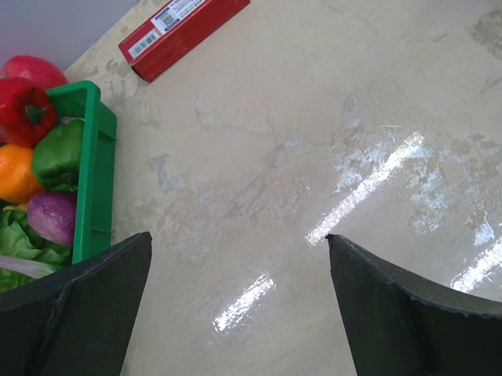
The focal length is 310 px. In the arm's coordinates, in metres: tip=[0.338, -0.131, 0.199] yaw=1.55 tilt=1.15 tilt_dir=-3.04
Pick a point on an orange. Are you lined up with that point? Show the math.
Orange: pixel (20, 186)
Spot straight below the gripper: (293, 263)
Error right in the image ≈ -0.319 m
Error up in the image ≈ 0.091 m
Image right, in the arm's axes = (cos(yaw), sin(yaw)) = (cos(1.55), sin(1.55)) = (0.021, 1.000)
Image up, in the arm's axes = (-sin(yaw), cos(yaw)) = (-1.000, 0.021)
Move = error right * image right + error up * image up = -0.319 * (0.021, 1.000) + 0.091 * (-1.000, 0.021) = (-0.098, -0.317) m
Goal = tip + move = (0.338, -0.131) + (-0.098, -0.317) = (0.240, -0.448) m
Length of the move = sqrt((-0.098)^2 + (-0.317)^2) = 0.332 m
Lined up (within 0.02 m)? 0.332 >= 0.02, so no
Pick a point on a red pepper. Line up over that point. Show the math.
Red pepper: pixel (28, 115)
Spot straight below the gripper: (293, 263)
Error right in the image ≈ -0.290 m
Error up in the image ≈ 0.166 m
Image right, in the arm's axes = (cos(yaw), sin(yaw)) = (cos(1.55), sin(1.55)) = (0.021, 1.000)
Image up, in the arm's axes = (-sin(yaw), cos(yaw)) = (-1.000, 0.021)
Move = error right * image right + error up * image up = -0.290 * (0.021, 1.000) + 0.166 * (-1.000, 0.021) = (-0.172, -0.287) m
Goal = tip + move = (0.338, -0.131) + (-0.172, -0.287) = (0.166, -0.418) m
Length of the move = sqrt((-0.172)^2 + (-0.287)^2) = 0.335 m
Already lined up (within 0.02 m)? 0.335 >= 0.02, so no
